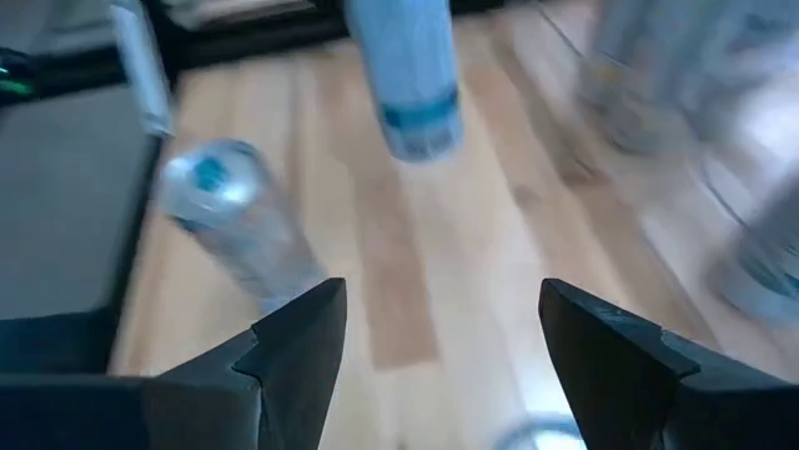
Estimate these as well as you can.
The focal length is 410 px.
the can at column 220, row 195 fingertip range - 5 in
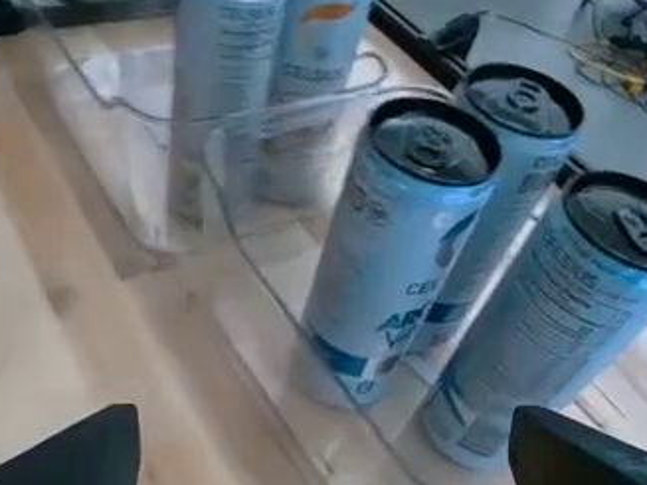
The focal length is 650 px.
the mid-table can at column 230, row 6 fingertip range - 10 in
